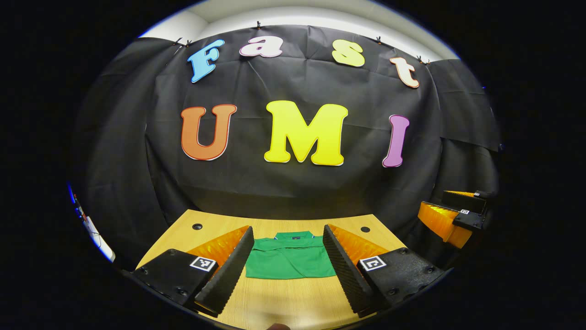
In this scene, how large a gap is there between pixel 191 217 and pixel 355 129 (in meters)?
0.91

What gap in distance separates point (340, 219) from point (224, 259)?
0.71 metres

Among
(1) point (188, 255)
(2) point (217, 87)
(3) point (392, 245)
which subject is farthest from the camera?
(2) point (217, 87)

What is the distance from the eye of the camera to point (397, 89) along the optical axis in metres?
0.51

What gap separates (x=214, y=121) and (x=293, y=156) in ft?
1.30

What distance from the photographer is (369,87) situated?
1.713 ft

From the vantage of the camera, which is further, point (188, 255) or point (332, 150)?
point (332, 150)

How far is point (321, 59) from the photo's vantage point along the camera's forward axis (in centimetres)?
49.3

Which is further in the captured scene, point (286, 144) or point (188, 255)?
point (286, 144)

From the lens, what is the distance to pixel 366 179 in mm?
622

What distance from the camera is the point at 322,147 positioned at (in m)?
0.58

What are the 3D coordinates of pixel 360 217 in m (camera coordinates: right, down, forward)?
(0.373, 0.298, 0.697)

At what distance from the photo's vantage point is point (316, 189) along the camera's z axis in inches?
24.63

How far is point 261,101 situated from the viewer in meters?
0.56

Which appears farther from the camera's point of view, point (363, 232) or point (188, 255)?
point (363, 232)

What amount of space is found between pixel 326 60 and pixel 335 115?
12.79 inches

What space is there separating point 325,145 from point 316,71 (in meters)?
0.39

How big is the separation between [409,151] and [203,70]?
1.17 metres

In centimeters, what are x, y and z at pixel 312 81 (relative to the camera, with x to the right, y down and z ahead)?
(9.1, -42.9, 52.8)

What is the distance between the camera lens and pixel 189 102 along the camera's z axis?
52.7 centimetres

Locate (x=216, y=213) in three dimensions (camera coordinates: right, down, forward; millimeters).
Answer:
(-385, 262, 649)

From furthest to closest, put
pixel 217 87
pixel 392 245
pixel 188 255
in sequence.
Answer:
pixel 217 87
pixel 392 245
pixel 188 255

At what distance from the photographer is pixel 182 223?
20.15 inches
